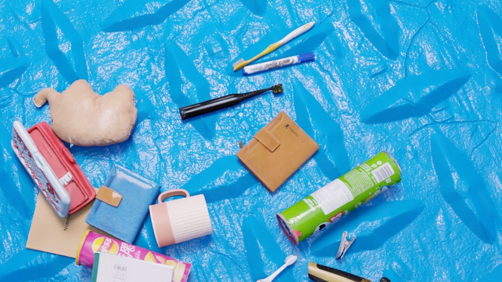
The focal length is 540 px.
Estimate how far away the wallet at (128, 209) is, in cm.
106.0
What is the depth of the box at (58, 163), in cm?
105.0
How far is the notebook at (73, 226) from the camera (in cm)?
108.3
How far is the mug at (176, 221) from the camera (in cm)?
104.2
